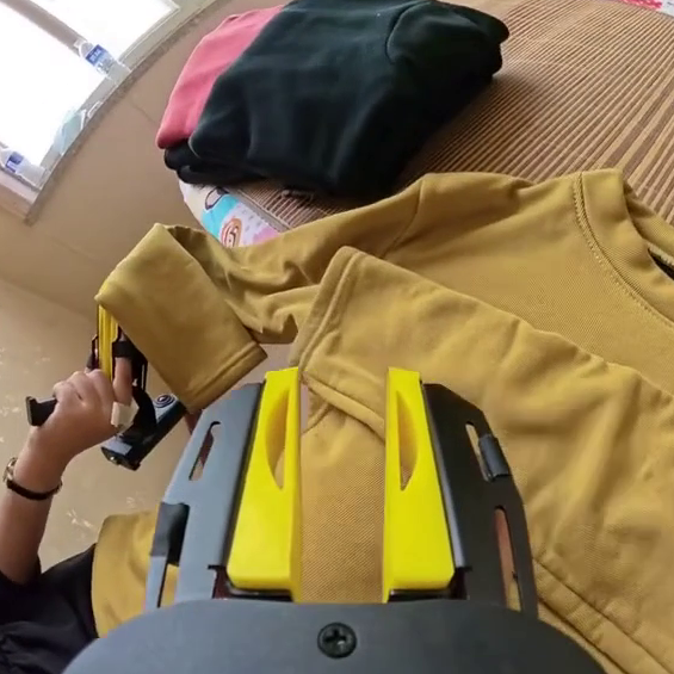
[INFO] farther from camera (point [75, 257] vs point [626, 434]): point [75, 257]
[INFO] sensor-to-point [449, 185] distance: 23.0 cm
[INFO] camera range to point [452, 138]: 32.7 cm
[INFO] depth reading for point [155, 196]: 113.6 cm
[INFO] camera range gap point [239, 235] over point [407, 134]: 17.4 cm
